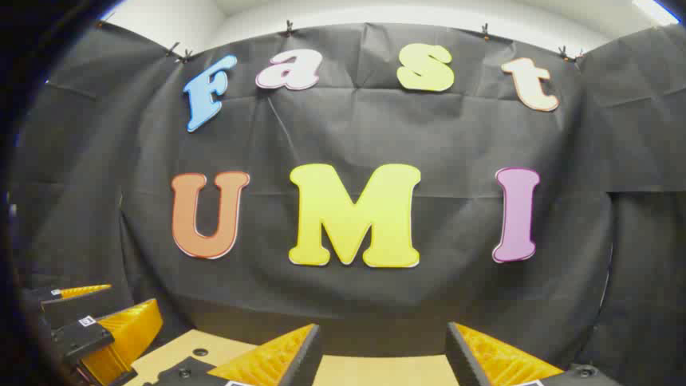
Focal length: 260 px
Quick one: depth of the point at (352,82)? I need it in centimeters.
80.7 centimetres
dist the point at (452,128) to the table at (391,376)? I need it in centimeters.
86.9 centimetres
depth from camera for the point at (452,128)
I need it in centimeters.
75.0 centimetres
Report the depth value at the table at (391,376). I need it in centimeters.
51.8 centimetres
